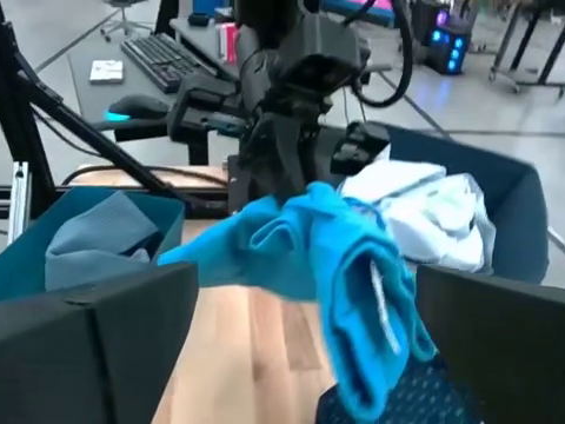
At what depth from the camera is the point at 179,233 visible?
575 mm

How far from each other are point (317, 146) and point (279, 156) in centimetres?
3.5

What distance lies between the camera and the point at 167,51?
1.116 meters

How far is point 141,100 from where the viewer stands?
80.7 cm

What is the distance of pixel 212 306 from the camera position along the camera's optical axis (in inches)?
20.02

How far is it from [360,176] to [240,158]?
11.20 inches

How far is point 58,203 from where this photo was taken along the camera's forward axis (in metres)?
0.552

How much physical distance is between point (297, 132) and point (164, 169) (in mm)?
543

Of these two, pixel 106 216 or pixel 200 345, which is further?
pixel 106 216

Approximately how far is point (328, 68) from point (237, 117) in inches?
2.96

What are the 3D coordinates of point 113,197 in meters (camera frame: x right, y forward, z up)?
(-0.251, 0.559, 0.022)

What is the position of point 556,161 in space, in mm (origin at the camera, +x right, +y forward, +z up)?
(2210, 3121, 405)

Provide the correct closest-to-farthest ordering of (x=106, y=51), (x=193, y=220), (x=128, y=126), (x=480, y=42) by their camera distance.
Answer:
(x=193, y=220) → (x=128, y=126) → (x=106, y=51) → (x=480, y=42)

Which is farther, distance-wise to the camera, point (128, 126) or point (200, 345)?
point (128, 126)

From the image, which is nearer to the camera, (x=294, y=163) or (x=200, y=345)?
(x=294, y=163)

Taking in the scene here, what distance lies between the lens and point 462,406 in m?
0.378

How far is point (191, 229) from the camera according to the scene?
63.3 cm

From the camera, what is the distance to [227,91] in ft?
0.904

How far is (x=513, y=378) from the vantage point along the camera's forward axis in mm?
78

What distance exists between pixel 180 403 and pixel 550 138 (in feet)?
13.357

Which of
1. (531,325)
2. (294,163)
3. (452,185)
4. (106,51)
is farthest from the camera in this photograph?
(106,51)

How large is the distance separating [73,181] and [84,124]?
199 millimetres

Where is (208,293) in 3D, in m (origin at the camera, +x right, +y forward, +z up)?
(-0.102, 0.525, -0.113)
